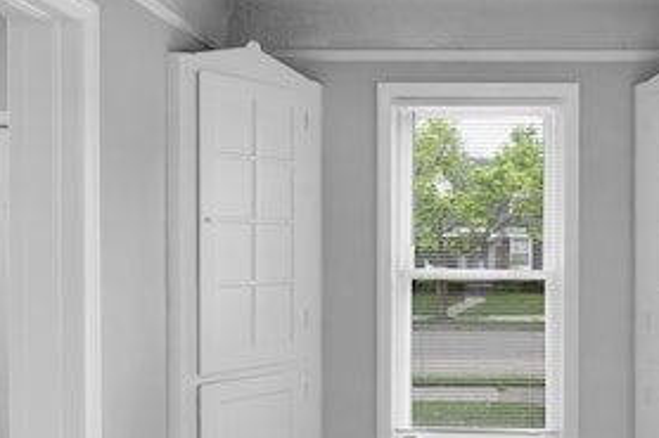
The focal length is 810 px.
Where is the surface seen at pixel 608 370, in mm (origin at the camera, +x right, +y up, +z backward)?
(1345, -734, -3726)

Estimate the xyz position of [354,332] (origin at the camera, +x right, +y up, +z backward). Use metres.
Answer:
(0.13, -0.56, -4.00)

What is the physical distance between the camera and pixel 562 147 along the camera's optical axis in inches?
150

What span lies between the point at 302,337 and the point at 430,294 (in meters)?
0.66

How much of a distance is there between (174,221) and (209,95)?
1.77 ft

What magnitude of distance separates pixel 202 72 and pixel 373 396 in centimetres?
169

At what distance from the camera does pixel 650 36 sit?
3.74m

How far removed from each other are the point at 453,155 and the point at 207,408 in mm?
1646

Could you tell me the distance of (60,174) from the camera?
2807 mm

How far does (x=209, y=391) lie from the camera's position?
3520 millimetres

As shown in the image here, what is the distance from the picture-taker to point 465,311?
156 inches

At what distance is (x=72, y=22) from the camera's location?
112 inches

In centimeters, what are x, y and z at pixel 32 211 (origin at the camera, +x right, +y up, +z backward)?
(-92, 1, -282)

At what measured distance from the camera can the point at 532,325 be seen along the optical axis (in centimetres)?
390

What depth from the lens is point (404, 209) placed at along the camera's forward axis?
404cm

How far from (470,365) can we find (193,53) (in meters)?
1.92

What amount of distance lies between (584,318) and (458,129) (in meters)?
1.12

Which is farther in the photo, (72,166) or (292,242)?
(292,242)

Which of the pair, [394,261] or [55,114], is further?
[394,261]

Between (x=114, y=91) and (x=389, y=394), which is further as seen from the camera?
(x=389, y=394)

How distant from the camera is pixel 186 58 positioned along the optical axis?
3517 millimetres
